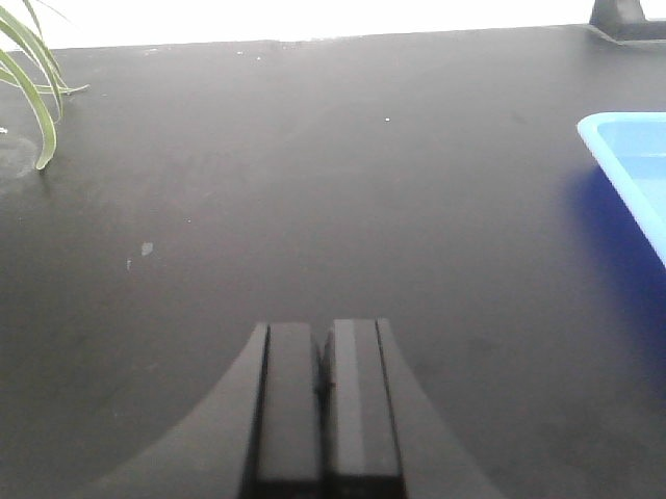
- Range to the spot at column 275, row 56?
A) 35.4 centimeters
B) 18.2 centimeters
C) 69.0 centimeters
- C
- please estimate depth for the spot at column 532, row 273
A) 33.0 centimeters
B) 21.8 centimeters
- A
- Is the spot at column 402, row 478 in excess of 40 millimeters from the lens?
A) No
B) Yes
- B
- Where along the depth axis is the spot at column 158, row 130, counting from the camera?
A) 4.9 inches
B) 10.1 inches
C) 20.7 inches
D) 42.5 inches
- C
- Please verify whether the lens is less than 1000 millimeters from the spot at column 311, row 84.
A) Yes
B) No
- A
